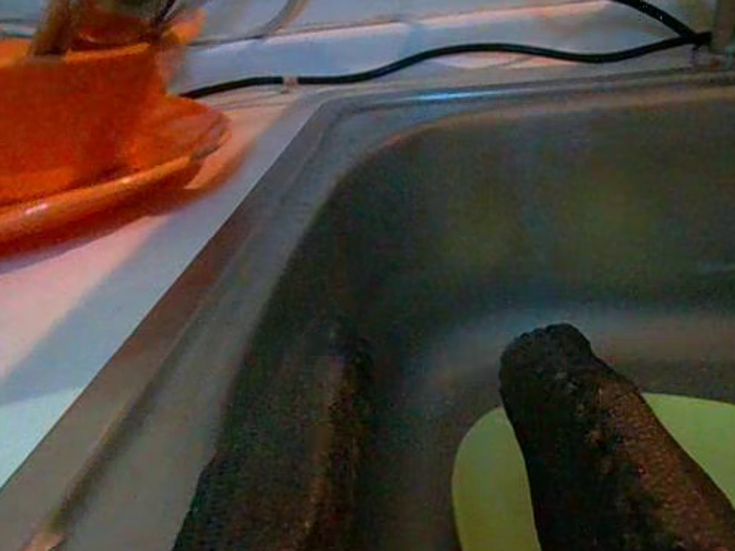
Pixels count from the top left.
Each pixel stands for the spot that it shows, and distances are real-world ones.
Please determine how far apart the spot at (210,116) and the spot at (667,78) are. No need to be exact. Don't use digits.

twenty-seven centimetres

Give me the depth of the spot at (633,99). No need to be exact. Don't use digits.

thirty-four centimetres

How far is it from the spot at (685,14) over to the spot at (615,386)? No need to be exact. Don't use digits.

forty centimetres

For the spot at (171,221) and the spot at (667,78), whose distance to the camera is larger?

the spot at (667,78)

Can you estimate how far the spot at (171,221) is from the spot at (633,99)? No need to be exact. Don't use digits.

twenty-seven centimetres

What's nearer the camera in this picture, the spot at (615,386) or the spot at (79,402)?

the spot at (615,386)

